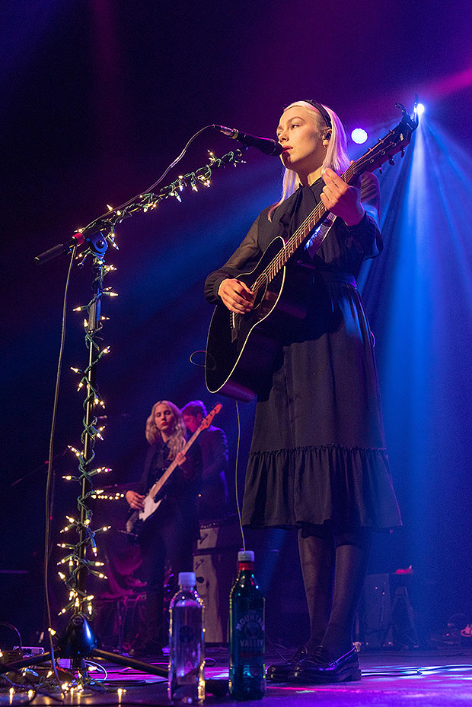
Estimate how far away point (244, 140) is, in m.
2.346
